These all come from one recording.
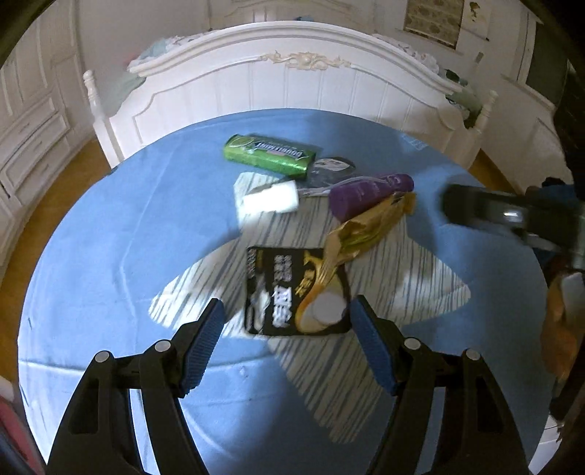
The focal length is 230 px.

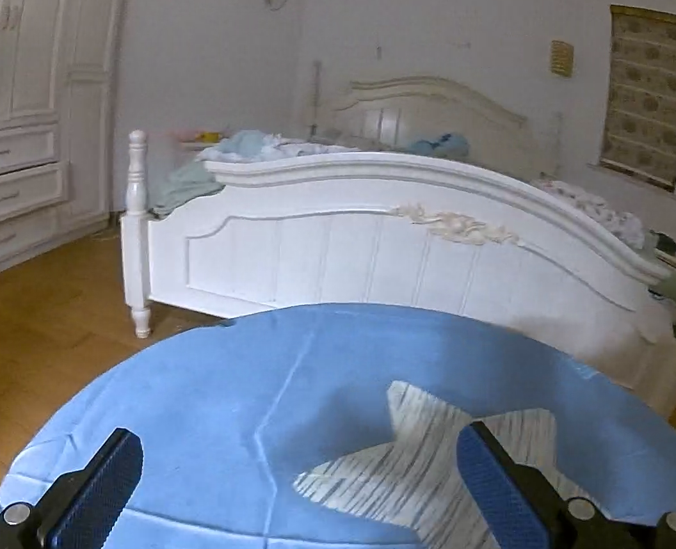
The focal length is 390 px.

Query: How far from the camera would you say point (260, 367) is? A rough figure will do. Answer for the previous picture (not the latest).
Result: Approximately 10 cm
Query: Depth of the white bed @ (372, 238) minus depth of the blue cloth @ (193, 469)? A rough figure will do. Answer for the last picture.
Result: Approximately 81 cm
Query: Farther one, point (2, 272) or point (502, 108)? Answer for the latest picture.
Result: Point (502, 108)
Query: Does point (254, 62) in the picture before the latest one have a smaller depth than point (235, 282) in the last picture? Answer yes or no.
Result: Yes
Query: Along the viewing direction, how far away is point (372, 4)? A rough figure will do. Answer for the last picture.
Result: Approximately 251 cm
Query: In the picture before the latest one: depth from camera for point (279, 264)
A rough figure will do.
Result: Approximately 14 cm
